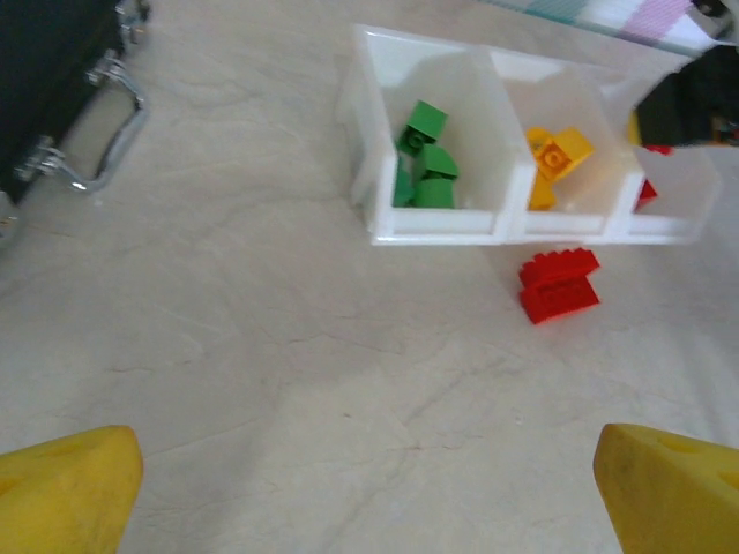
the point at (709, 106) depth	33.4cm
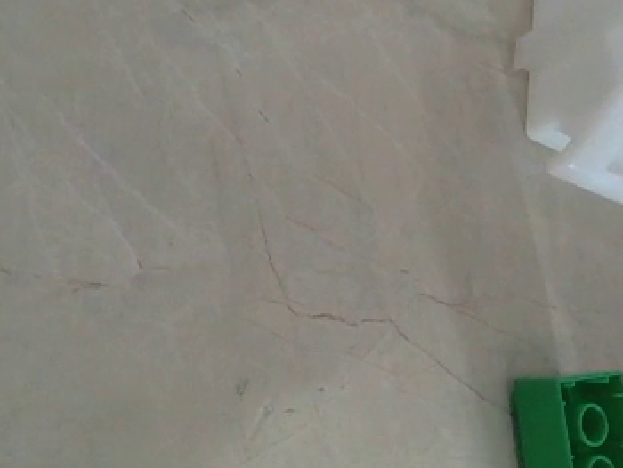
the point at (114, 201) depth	19.0cm
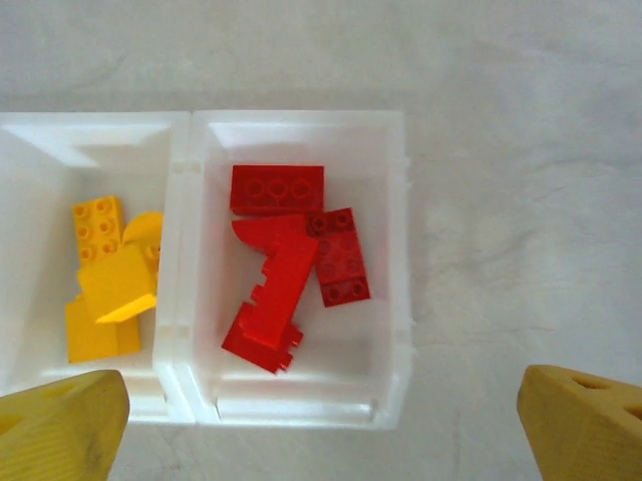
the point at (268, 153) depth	25.0cm
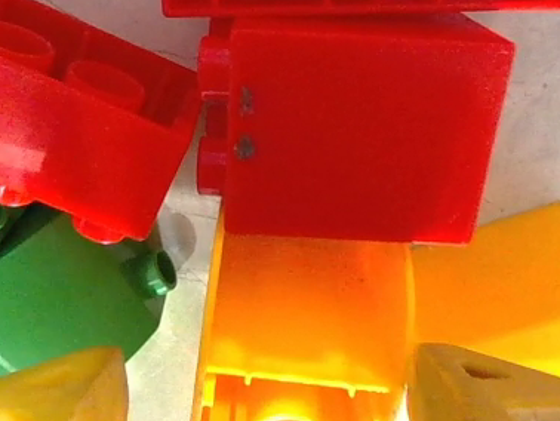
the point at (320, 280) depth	9.5cm
